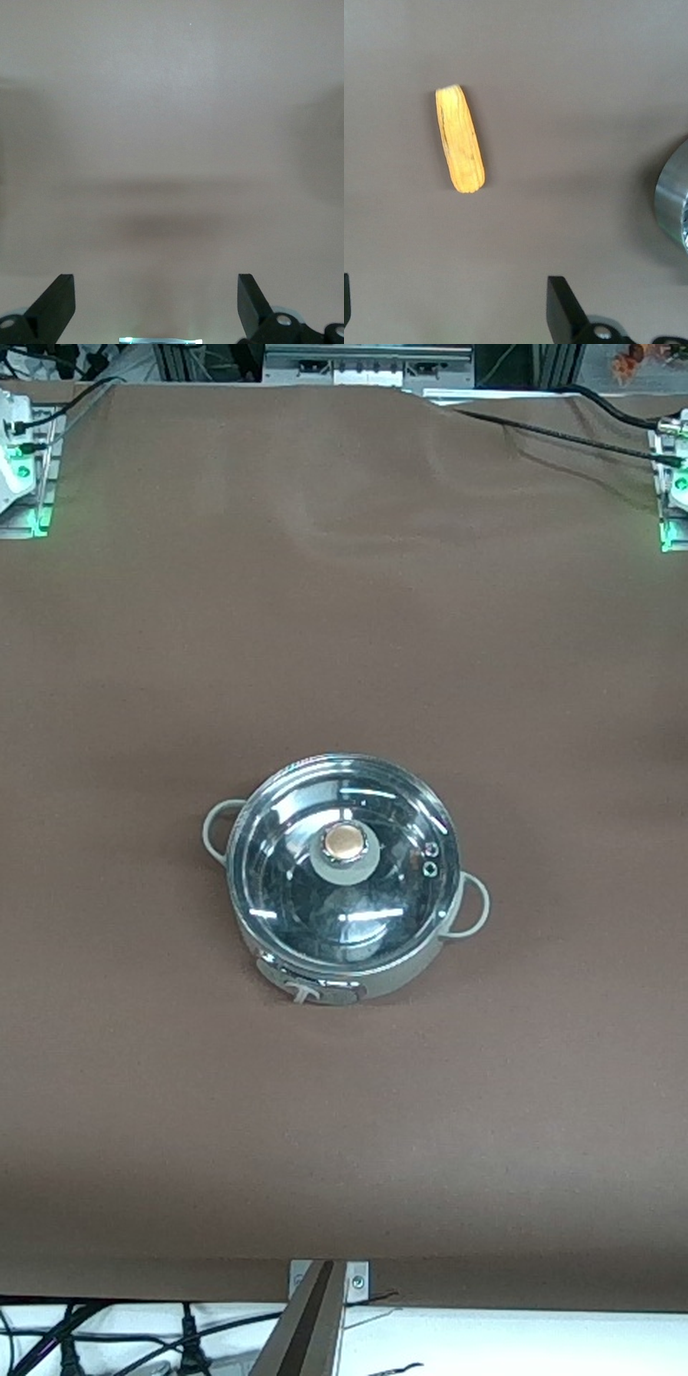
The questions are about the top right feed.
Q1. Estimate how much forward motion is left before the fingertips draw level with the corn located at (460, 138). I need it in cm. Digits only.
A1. 30.6

